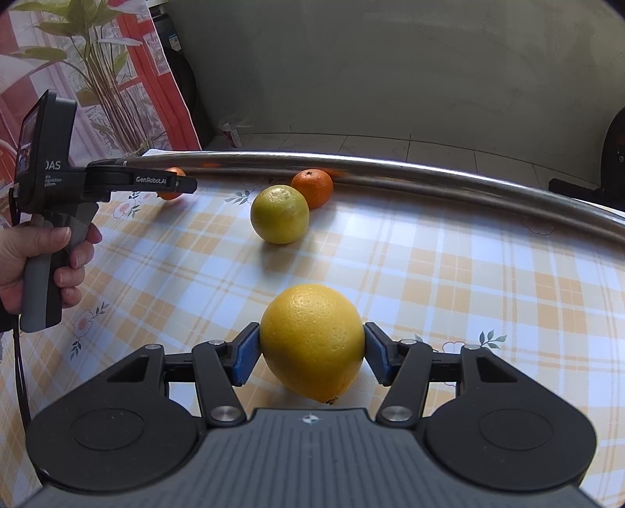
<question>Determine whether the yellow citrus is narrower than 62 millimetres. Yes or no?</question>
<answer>Yes.</answer>
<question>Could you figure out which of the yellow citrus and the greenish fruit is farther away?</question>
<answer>The greenish fruit.</answer>
